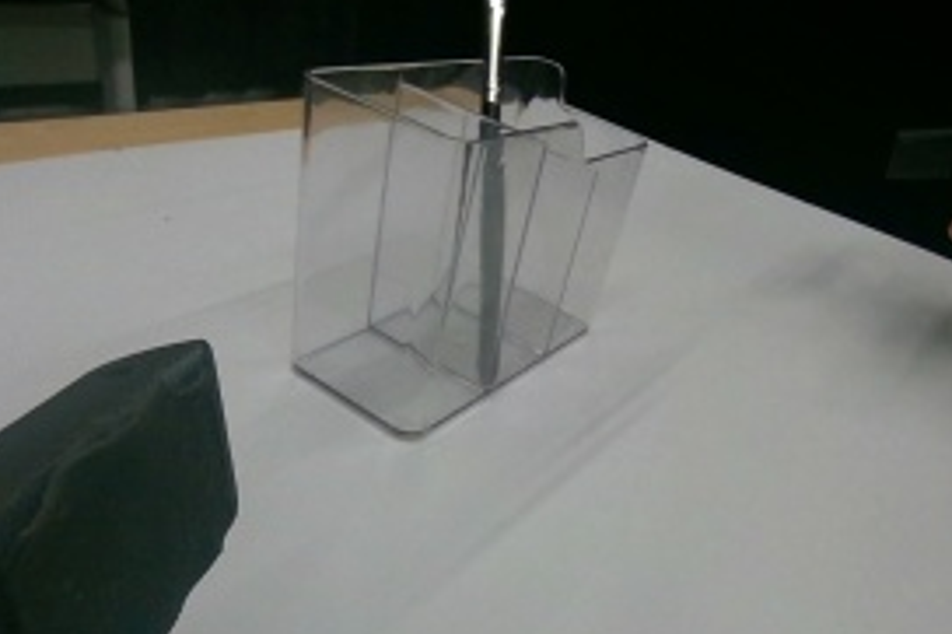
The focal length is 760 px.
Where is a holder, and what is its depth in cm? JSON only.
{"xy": [463, 204], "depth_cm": 21.0}
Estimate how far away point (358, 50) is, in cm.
155.3
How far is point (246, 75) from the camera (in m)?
2.542
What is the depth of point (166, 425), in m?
0.073
